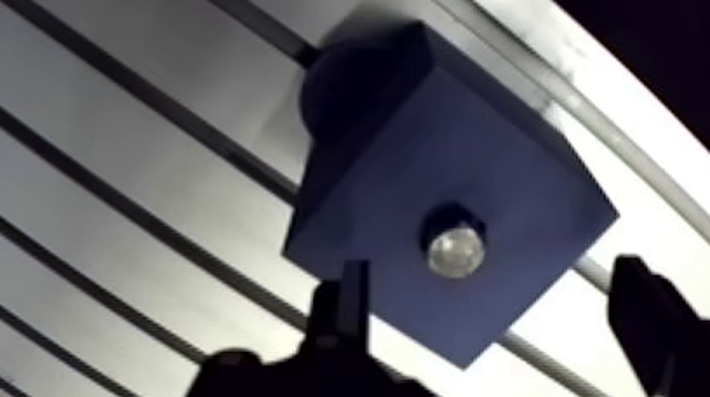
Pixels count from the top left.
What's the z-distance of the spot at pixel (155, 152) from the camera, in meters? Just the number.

0.267

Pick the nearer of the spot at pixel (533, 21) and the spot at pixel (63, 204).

spot at pixel (533, 21)

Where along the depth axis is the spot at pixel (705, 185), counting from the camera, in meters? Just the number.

0.261

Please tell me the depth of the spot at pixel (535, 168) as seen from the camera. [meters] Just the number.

0.187

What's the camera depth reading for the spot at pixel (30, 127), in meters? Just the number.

0.269

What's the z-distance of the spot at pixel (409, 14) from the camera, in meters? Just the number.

0.239

